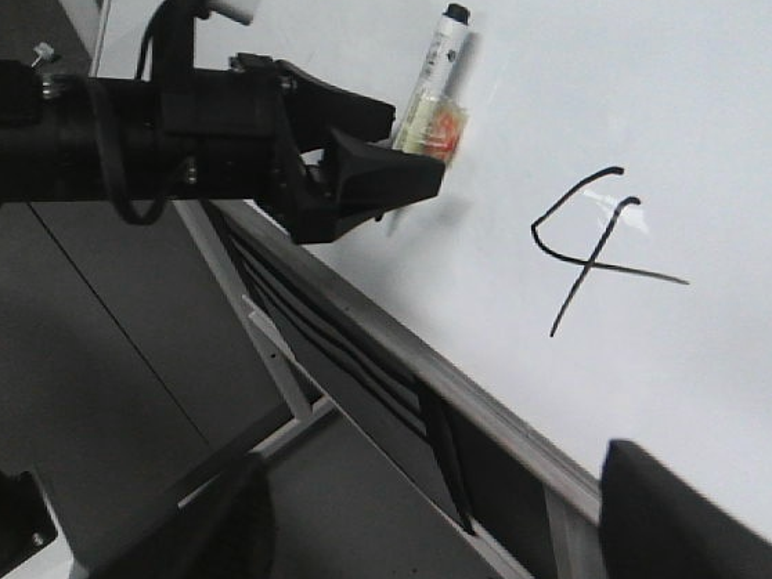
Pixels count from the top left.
<question>Hey, is the marker at pixel (450, 36) within 40 centimeters of your fingertips right now? Answer in JSON.</question>
<answer>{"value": true}</answer>
